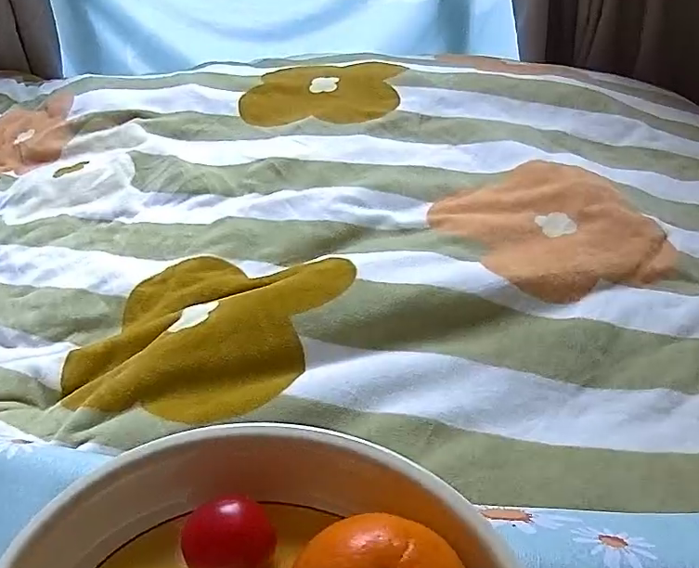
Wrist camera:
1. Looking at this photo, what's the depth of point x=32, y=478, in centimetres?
22.6
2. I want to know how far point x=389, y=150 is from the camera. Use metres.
0.771
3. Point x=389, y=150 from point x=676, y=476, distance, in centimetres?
54.4
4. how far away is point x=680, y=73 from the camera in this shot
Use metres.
1.069
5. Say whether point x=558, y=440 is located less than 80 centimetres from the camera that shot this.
yep
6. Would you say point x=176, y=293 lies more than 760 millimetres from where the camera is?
nope
